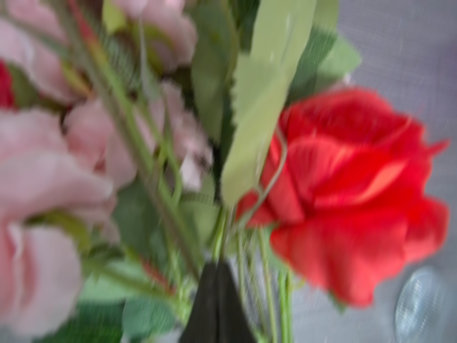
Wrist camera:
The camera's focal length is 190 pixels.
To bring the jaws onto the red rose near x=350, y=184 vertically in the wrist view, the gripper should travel 5.1 cm up.
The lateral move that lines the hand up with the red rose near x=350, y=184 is 4.9 cm to the right.
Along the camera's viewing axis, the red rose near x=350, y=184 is 6.8 cm out.
